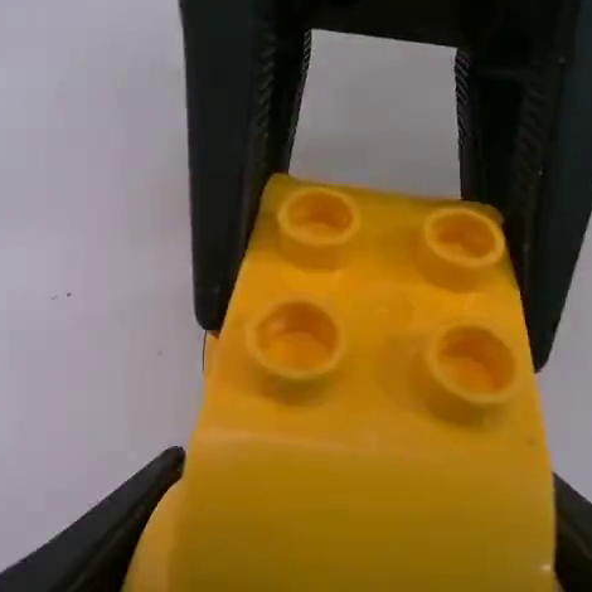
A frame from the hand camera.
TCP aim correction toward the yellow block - Right by 0.3 centimeters, up by 3.5 centimeters
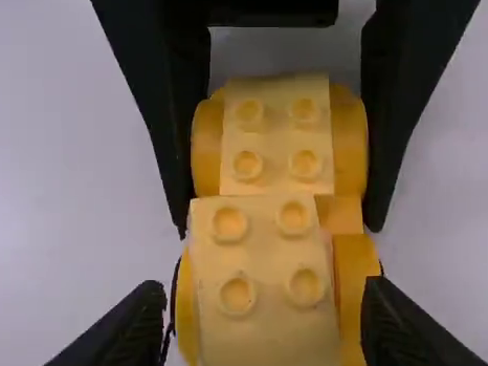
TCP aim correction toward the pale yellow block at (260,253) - Left by 0.1 centimeters, up by 0.6 centimeters
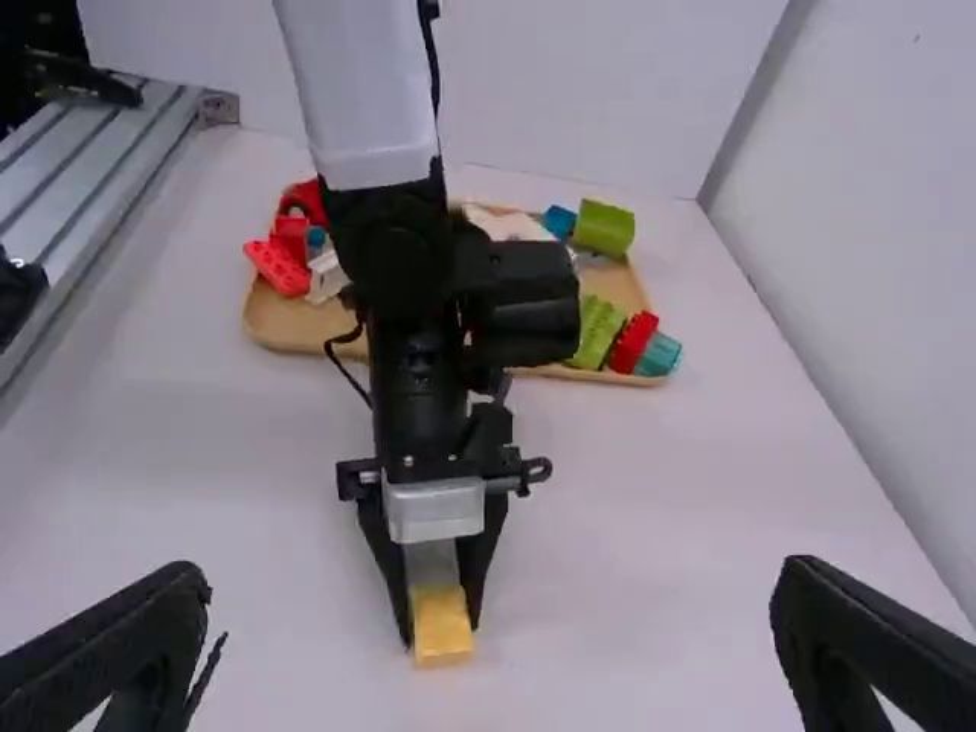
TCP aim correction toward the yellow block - Left by 2.8 centimeters, down by 19.7 centimeters
